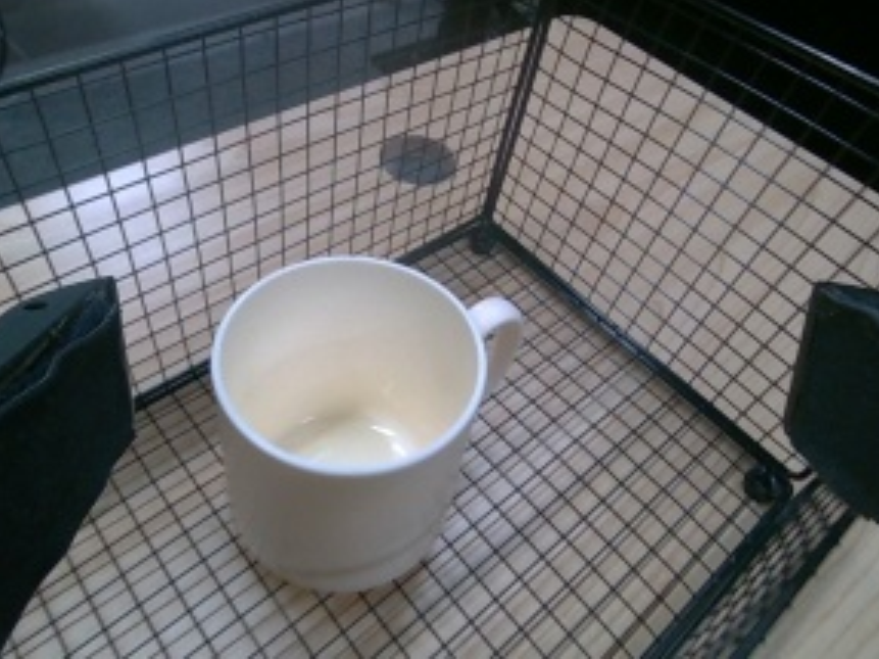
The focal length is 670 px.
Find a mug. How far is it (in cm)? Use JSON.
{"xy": [359, 366], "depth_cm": 27.1}
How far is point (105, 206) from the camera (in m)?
0.377
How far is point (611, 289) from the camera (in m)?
0.367
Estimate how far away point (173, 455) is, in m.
0.280
